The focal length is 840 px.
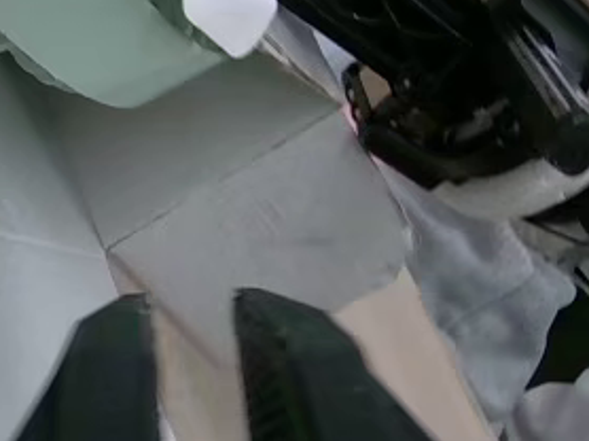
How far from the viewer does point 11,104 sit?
243 mm

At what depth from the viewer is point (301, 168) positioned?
9.30 inches

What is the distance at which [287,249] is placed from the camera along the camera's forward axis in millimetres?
249

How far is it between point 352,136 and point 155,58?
0.077 metres

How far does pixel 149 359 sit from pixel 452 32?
0.508 ft

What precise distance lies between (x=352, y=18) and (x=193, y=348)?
11.7cm

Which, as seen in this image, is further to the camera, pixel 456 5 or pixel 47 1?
pixel 456 5

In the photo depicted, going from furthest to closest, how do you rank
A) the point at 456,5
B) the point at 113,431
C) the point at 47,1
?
the point at 456,5 → the point at 47,1 → the point at 113,431

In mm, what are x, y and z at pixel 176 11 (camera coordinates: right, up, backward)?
(-22, 39, -158)

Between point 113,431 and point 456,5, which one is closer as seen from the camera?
point 113,431

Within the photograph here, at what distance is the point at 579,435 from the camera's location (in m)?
0.898

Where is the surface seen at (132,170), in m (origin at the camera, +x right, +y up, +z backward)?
(-0.048, 0.015, -0.246)

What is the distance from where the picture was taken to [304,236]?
9.71 inches

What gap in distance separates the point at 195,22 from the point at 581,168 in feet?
0.296

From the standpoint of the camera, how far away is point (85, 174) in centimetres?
25.1

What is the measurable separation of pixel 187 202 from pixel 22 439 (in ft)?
0.576

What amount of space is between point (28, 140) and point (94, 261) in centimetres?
4.2

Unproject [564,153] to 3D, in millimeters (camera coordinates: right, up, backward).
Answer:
(56, 14, -189)

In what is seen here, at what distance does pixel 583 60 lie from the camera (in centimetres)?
21.5

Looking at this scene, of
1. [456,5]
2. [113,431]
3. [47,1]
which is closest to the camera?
[113,431]

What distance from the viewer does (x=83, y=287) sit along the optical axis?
0.223m

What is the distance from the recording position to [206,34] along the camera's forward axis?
156 mm
